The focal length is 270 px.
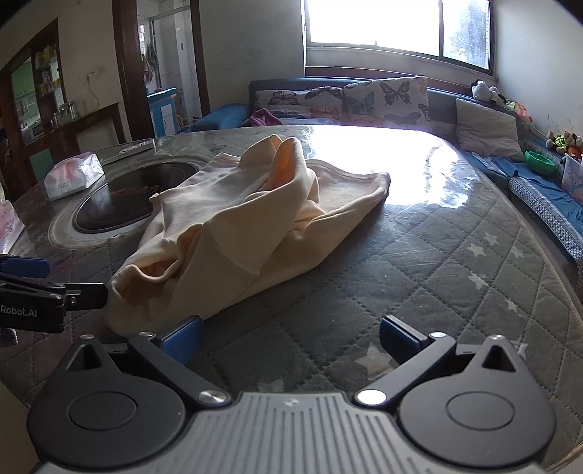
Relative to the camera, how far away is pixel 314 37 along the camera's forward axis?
2043 millimetres

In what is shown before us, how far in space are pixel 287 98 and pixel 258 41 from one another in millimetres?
590

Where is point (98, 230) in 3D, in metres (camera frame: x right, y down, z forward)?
(-0.273, -0.032, 0.308)

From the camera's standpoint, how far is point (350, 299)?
19.7 centimetres

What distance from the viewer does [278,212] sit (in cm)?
18.8

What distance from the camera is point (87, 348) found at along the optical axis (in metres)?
0.065

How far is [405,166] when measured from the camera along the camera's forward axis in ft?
1.320

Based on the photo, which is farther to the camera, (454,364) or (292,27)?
(292,27)

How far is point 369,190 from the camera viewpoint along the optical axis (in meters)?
0.322

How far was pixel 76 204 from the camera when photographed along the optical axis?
15.04 inches

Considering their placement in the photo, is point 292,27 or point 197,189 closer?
point 197,189

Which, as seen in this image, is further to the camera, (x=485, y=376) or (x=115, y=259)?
(x=115, y=259)

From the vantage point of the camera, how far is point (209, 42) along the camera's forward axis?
1558 millimetres

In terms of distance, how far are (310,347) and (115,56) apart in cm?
280.3

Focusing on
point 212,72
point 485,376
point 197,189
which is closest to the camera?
point 485,376

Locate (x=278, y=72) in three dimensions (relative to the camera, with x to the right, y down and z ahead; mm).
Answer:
(-102, -1382, 1721)

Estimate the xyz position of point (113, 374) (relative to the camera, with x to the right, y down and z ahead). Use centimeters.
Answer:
(-4.8, 3.3, 5.6)

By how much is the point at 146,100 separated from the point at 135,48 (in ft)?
1.921

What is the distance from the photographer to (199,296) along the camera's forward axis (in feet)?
0.559

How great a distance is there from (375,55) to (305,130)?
7.559ft

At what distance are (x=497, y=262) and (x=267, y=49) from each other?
6.952 ft

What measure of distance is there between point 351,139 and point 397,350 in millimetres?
502

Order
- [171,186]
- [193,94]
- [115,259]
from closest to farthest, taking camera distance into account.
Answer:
1. [115,259]
2. [171,186]
3. [193,94]
